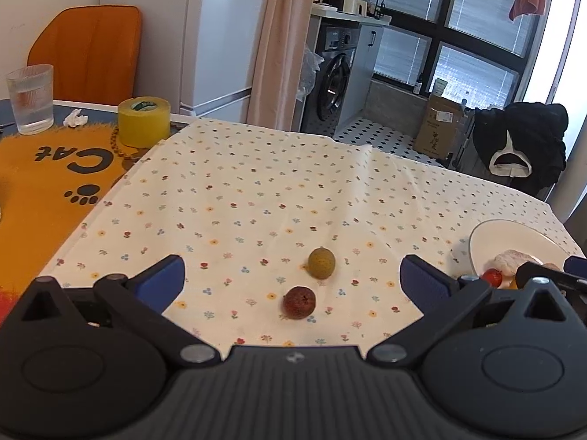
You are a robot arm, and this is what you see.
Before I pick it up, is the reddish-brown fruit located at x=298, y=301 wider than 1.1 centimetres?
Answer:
Yes
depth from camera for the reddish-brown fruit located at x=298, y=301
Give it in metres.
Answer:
Approximately 0.242 metres
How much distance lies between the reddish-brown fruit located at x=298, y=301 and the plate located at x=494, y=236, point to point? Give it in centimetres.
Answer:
Approximately 26.3 centimetres
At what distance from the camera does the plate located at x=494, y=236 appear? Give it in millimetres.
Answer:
Approximately 344 millimetres
